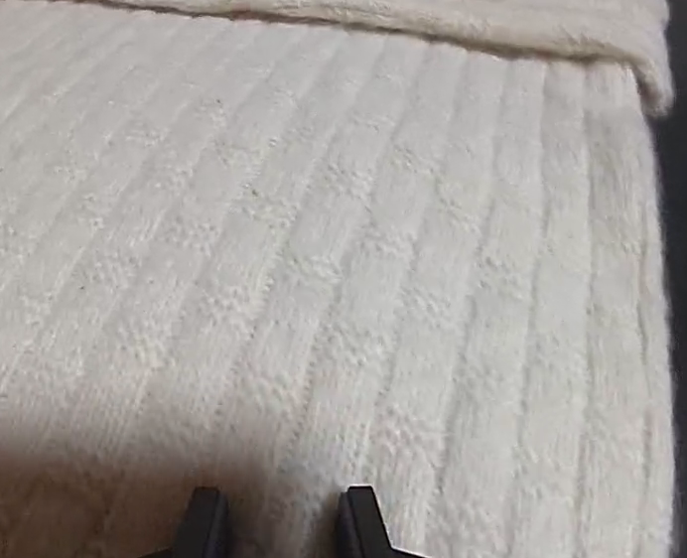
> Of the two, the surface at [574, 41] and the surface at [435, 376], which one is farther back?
the surface at [574, 41]
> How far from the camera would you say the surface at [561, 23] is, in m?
0.251 m
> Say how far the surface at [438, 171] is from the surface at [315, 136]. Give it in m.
0.041 m
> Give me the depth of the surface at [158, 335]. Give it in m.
0.142 m
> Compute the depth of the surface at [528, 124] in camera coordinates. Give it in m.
0.213 m
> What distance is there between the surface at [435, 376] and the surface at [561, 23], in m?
0.196 m
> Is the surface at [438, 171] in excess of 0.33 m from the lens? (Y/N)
N
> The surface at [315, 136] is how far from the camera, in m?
0.196 m
